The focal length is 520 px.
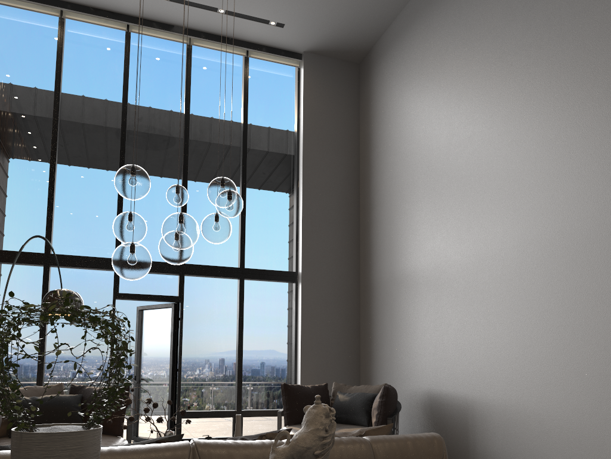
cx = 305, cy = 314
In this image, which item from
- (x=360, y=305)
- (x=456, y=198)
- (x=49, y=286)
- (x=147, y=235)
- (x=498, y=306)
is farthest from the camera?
(x=360, y=305)

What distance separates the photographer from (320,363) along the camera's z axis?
7706 mm

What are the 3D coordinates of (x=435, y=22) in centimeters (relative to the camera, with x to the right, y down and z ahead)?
(158, -354, 634)

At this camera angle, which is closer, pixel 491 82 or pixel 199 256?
pixel 491 82

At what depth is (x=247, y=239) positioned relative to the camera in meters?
7.79

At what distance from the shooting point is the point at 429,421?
6.10 m

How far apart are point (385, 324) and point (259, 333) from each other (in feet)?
6.09

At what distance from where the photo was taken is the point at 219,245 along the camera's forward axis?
7.64 metres

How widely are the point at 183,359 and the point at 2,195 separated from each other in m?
3.14

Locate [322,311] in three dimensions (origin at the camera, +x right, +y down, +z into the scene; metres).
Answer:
(0.25, -0.04, 7.80)

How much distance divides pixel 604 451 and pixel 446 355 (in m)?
2.12

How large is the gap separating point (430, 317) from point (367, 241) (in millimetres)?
2119

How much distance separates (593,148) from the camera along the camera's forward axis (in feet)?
13.5

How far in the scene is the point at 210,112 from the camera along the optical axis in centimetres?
779

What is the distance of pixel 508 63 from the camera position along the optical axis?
5086 millimetres

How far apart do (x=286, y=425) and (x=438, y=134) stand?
3.88 metres

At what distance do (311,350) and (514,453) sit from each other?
11.5 ft

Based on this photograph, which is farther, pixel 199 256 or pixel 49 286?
pixel 199 256

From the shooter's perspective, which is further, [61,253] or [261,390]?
[261,390]

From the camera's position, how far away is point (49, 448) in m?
1.26

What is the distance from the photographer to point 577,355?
4171 mm

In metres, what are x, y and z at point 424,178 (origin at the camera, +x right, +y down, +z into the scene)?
(1.47, -1.68, 6.43)

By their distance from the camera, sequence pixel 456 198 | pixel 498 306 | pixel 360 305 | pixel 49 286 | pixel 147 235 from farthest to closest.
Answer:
pixel 360 305 → pixel 147 235 → pixel 49 286 → pixel 456 198 → pixel 498 306
